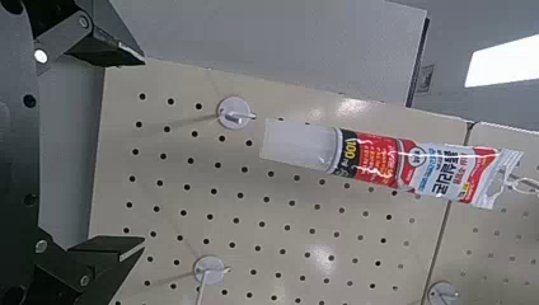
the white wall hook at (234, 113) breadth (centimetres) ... 3
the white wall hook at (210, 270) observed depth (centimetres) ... 31
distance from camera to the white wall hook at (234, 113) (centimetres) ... 29
